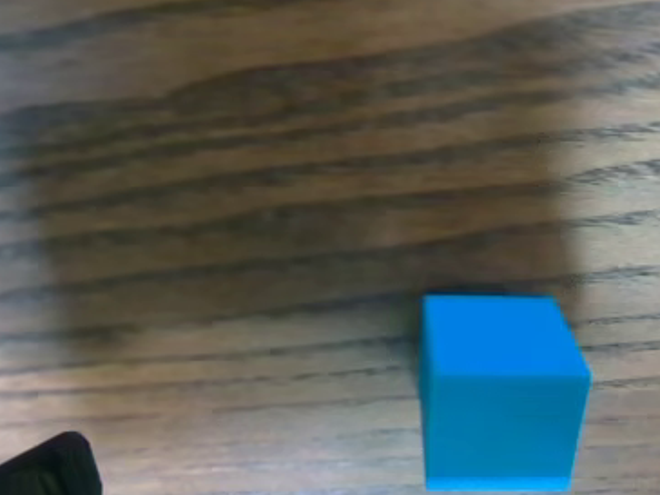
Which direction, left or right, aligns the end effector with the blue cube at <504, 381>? Right.
